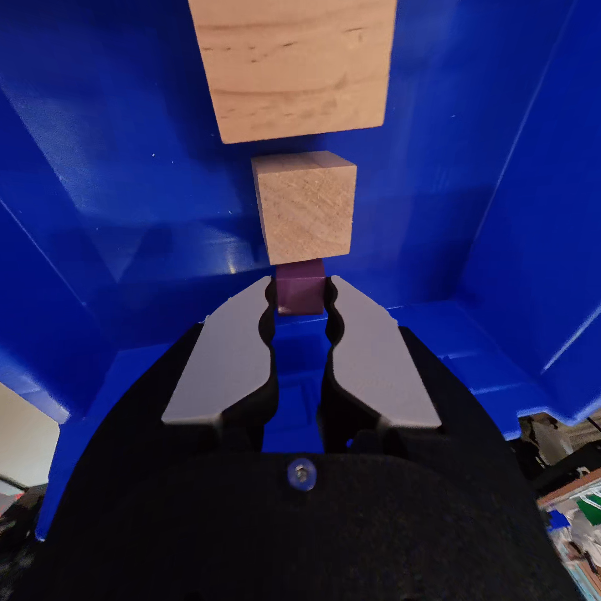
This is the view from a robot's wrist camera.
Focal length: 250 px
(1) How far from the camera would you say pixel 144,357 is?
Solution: 0.180 m.
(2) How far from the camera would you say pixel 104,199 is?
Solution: 0.124 m.
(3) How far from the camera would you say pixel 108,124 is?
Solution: 0.107 m.
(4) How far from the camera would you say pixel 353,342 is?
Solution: 0.085 m.
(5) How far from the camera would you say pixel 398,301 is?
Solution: 0.201 m.
